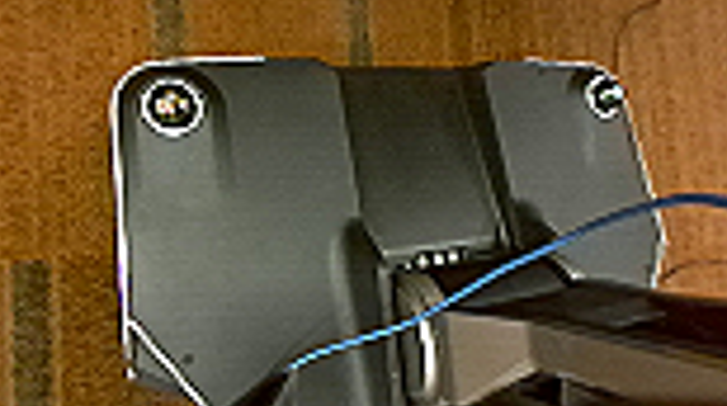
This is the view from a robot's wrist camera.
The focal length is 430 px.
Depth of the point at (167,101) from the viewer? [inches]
15.8
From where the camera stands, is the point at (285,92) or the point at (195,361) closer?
point at (195,361)
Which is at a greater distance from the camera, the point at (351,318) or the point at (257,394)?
point at (351,318)
